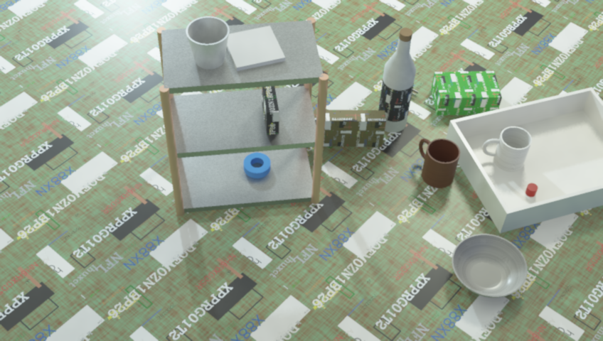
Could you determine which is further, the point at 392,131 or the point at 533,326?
the point at 392,131

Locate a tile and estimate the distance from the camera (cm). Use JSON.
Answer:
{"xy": [254, 48], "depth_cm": 173.2}

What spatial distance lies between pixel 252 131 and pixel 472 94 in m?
0.63

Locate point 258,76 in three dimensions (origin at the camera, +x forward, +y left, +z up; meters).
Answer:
(1.695, 0.086, 0.188)

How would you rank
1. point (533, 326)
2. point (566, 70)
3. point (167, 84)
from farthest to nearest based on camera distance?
point (566, 70)
point (533, 326)
point (167, 84)

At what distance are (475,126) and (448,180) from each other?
18.5 cm

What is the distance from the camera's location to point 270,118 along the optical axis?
1.82 metres

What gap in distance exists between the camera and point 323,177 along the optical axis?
2.06m

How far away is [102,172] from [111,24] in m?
0.54

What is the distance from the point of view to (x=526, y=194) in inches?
80.11

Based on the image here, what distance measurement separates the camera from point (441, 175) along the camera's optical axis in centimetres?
200.8

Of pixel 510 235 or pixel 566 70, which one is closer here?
pixel 510 235

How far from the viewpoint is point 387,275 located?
6.174 ft

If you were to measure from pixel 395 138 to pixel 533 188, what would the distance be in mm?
361

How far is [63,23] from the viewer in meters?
2.39

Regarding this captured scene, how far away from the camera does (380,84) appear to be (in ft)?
7.44

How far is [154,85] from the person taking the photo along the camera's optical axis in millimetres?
2242

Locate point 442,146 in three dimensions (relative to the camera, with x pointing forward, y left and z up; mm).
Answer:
(2043, -339, 57)
